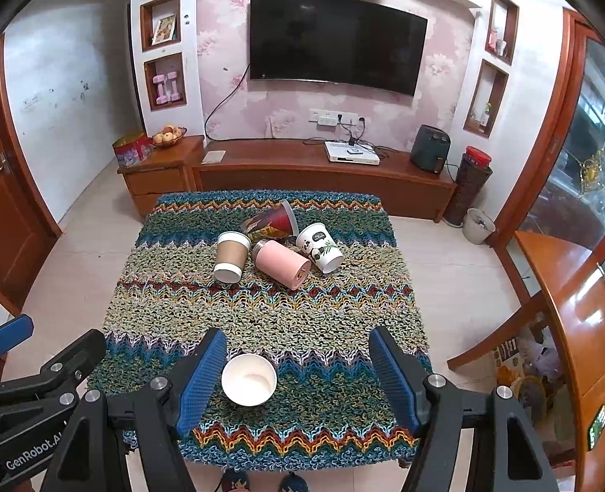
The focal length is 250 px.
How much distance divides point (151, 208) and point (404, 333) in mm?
1633

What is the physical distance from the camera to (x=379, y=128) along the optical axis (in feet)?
5.290

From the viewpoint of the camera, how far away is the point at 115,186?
1884 mm

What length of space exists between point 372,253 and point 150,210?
1.509 metres

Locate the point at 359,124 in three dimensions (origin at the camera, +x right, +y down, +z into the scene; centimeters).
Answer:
(39.8, -86.1, 159.3)

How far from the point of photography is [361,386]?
0.357 m

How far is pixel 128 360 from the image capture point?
348mm

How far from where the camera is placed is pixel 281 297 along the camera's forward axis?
0.467 metres

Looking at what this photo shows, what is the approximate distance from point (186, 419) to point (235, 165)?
1489 mm

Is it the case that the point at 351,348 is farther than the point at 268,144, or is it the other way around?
the point at 268,144

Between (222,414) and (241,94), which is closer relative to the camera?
(222,414)

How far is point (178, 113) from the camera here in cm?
137.0

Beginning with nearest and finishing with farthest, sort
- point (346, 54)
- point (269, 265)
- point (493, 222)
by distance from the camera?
point (269, 265), point (346, 54), point (493, 222)

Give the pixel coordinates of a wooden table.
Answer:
(572, 287)

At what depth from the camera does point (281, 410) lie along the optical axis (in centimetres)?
32.4

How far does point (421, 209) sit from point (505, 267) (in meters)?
0.826

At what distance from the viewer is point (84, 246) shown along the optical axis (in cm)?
136.7

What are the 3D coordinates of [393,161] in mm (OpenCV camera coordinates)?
(618, -583, 1566)
